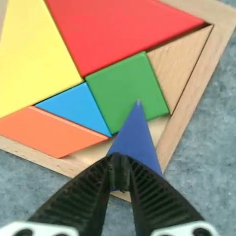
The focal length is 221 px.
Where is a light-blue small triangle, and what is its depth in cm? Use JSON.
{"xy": [76, 105], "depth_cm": 12.1}
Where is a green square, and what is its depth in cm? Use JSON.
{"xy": [125, 90], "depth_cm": 11.7}
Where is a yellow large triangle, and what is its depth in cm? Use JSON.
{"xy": [32, 64], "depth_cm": 11.8}
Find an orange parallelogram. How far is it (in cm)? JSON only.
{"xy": [46, 130], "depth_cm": 12.7}
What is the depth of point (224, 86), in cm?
12.0
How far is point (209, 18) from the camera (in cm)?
10.6
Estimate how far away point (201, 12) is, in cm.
10.5
